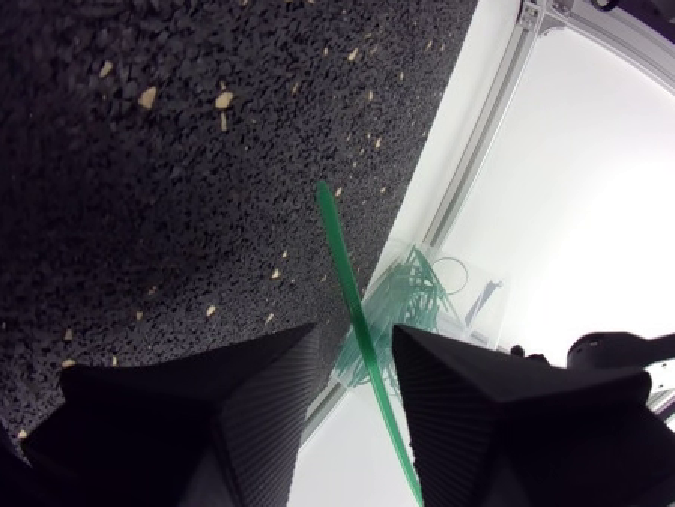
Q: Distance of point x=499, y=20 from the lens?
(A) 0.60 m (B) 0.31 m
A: (B)
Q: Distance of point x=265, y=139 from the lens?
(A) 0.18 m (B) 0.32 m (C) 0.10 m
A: (C)
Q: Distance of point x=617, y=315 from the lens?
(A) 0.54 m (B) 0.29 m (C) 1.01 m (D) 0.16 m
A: (A)
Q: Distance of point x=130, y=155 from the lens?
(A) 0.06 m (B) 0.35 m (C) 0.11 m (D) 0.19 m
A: (A)
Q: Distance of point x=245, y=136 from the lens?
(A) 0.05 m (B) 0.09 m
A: (B)
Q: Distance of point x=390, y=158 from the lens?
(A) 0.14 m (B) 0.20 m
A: (B)
